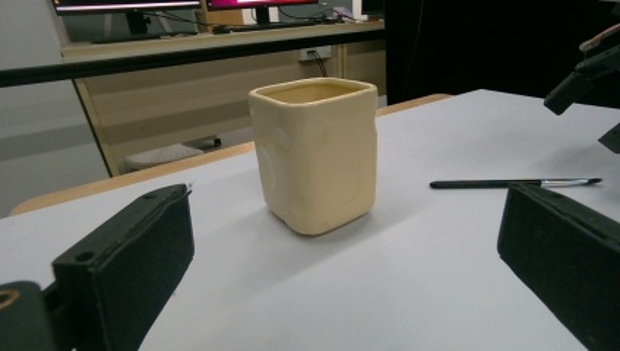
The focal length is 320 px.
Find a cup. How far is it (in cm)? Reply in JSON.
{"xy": [315, 154], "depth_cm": 22.1}
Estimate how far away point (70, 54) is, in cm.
107.4
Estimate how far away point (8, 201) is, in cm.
113.3
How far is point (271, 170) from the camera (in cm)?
25.4
